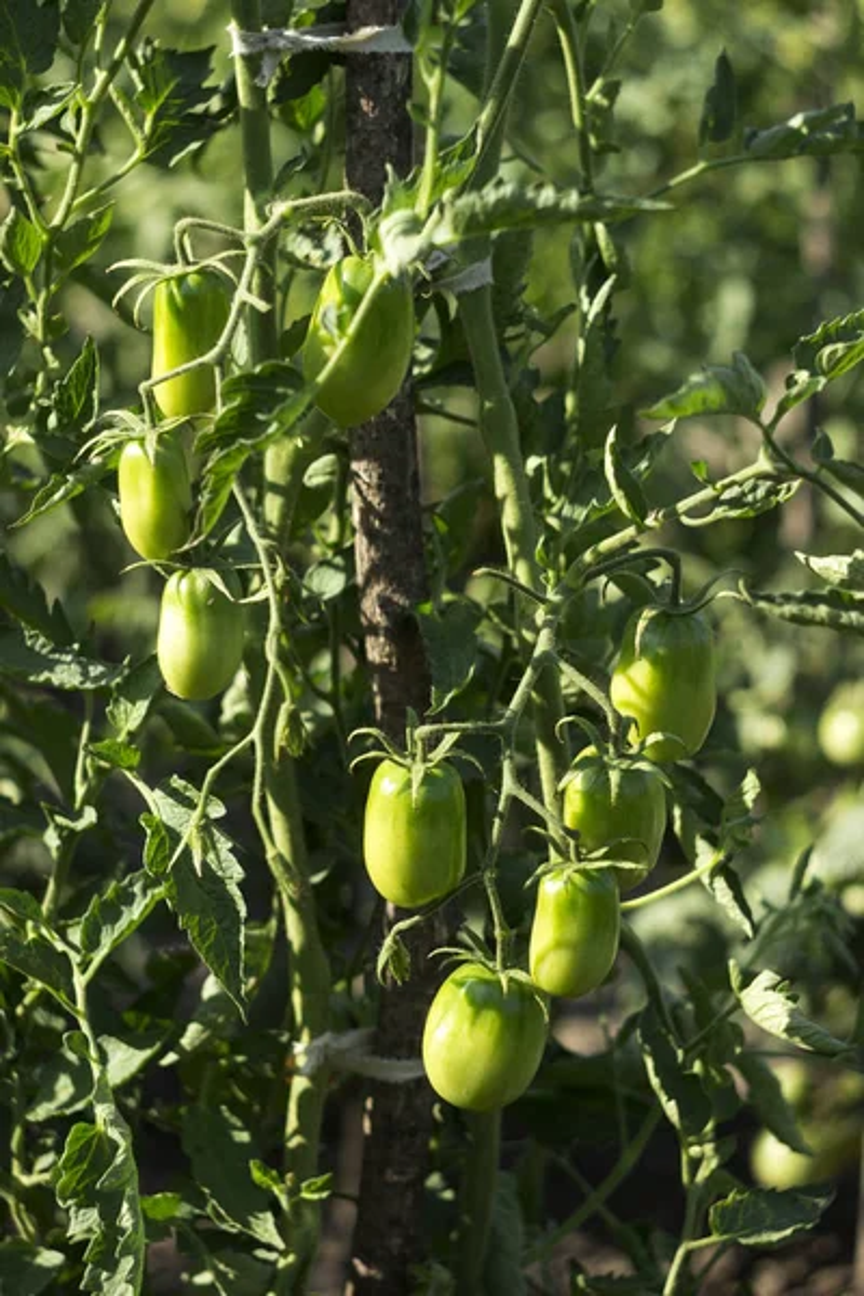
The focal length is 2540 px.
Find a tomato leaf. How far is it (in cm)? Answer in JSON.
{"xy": [201, 884], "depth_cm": 100.5}
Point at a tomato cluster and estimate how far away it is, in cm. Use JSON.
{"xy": [571, 893], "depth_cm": 95.4}
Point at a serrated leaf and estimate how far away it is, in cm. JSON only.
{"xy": [521, 212], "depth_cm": 83.7}
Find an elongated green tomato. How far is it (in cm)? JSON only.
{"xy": [366, 348], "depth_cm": 90.5}
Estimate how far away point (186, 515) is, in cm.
97.0
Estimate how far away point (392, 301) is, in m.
0.909
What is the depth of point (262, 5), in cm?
108.2
